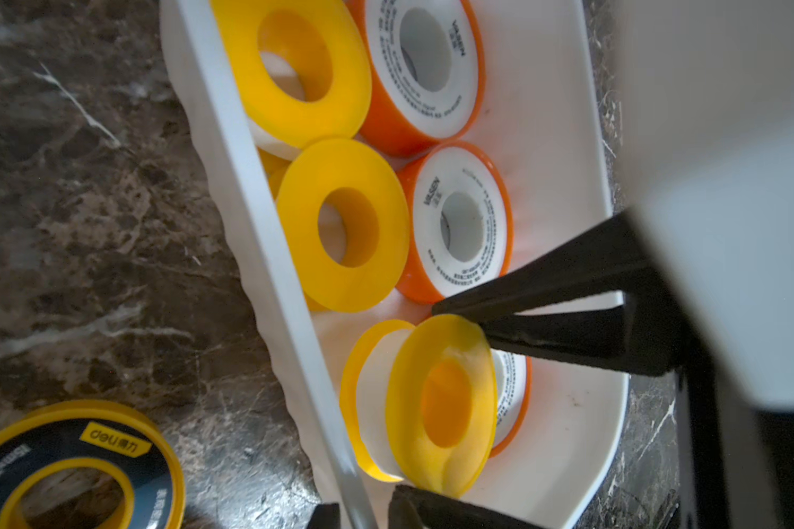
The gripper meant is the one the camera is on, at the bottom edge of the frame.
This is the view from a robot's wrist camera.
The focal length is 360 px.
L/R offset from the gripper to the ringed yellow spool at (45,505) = Left 9.4 cm.
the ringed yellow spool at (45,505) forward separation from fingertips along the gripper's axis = 0.8 cm.
